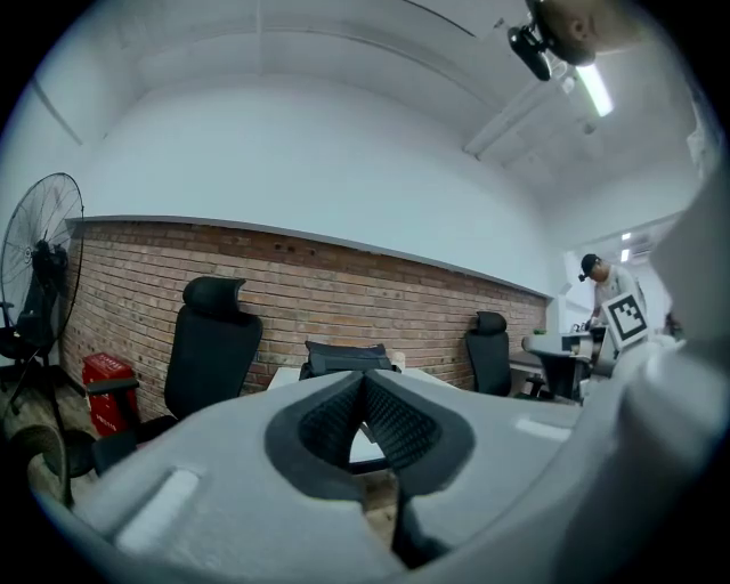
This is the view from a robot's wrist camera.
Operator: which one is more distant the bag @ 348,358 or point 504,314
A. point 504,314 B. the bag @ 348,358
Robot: A
